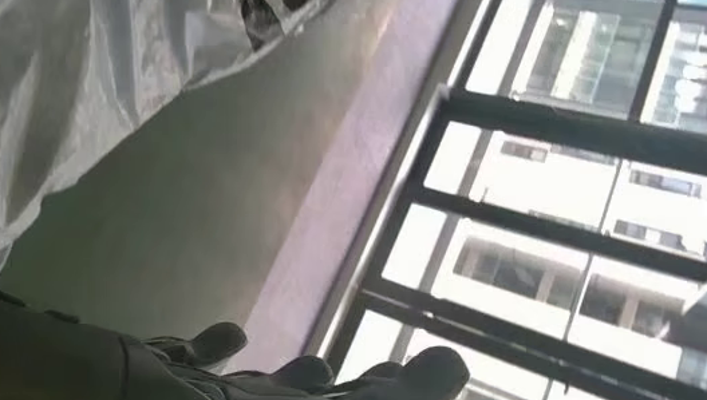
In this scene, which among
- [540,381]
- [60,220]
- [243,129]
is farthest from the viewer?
[540,381]

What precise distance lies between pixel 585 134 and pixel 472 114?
1.766ft

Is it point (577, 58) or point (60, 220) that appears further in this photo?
point (577, 58)

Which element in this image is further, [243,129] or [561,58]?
[561,58]

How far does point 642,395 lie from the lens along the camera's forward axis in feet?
7.429

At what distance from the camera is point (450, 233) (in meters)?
2.779

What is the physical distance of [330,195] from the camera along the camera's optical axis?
2264mm

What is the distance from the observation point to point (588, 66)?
2965 mm

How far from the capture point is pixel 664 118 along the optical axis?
2737 mm

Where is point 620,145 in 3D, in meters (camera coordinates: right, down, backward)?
(1.173, -0.240, -2.644)

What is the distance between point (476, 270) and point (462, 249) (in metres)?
0.120

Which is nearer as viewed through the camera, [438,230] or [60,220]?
[60,220]

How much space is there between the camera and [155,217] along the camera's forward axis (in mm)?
491

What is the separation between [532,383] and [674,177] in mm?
1089

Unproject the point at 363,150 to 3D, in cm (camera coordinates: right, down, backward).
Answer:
(3.7, -20.4, -242.6)

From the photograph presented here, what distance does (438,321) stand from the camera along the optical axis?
255.9cm

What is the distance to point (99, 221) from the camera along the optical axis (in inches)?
17.30

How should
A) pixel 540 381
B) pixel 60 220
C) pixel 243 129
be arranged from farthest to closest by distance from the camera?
1. pixel 540 381
2. pixel 243 129
3. pixel 60 220

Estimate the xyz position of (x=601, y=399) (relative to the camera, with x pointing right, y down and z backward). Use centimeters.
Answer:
(97.0, 78.5, -229.6)

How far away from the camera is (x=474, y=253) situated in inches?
106.46

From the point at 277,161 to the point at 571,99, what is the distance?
8.454 ft

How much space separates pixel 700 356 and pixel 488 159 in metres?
1.211

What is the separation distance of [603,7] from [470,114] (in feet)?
2.959
